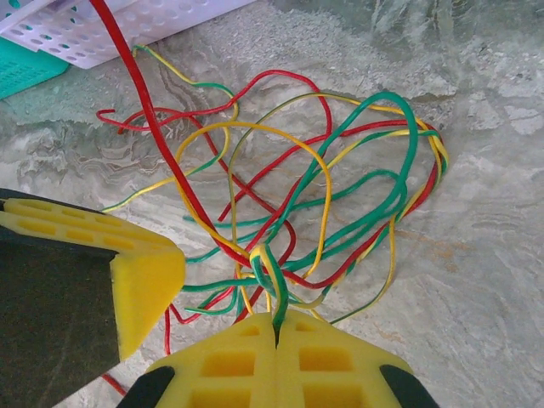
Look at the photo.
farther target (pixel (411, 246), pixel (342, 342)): pixel (411, 246)
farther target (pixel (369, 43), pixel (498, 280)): pixel (369, 43)
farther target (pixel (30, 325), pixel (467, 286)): pixel (467, 286)
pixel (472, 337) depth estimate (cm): 14.7
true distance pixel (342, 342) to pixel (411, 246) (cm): 10.8
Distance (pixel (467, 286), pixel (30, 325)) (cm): 16.6
